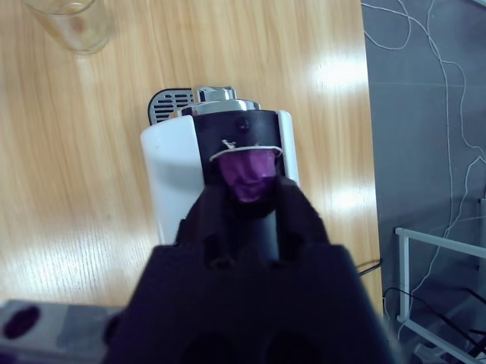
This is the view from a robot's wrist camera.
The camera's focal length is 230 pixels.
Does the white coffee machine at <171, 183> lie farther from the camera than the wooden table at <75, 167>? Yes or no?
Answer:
No
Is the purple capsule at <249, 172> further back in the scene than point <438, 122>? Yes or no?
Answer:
No
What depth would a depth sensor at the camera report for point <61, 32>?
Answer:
About 20.8 centimeters
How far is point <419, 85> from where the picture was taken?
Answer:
About 159.2 centimeters
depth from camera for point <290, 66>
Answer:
About 36.9 centimeters
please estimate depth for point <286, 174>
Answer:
About 13.9 centimeters
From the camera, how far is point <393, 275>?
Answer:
About 162.5 centimeters
